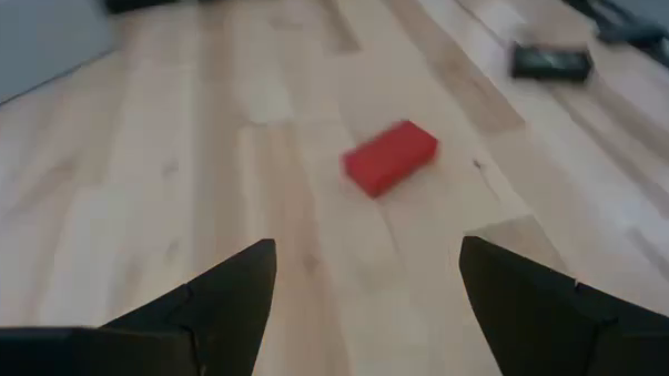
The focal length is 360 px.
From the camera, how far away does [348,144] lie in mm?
289

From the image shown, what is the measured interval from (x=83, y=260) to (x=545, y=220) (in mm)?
303

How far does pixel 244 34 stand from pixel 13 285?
32.9 centimetres

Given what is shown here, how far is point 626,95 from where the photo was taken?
0.294 metres

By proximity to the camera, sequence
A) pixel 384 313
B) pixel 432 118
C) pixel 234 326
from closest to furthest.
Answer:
pixel 234 326 → pixel 384 313 → pixel 432 118

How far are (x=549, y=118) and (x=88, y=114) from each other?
419 mm

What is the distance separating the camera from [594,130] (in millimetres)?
271

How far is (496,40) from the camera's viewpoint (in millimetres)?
370

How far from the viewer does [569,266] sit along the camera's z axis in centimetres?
20.3

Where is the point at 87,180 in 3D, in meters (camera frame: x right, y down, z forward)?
(-0.200, -0.006, 0.291)

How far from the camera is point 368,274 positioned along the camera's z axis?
0.698 feet

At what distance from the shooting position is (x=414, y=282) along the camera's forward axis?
20.7 cm

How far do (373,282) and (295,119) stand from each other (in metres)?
0.167

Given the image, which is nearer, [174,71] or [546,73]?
[546,73]

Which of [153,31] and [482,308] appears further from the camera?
[153,31]

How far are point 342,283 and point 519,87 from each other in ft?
0.790

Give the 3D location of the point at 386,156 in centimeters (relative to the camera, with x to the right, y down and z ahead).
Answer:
(3.7, -2.2, 25.2)

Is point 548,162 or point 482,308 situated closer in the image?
point 482,308

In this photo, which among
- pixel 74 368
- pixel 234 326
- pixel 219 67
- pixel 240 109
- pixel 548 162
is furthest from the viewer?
pixel 219 67

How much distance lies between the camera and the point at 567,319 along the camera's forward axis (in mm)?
63

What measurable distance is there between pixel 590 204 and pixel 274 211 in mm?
210

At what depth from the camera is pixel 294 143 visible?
295 mm

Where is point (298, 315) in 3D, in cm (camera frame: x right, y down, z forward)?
(-2.0, 7.2, 20.1)
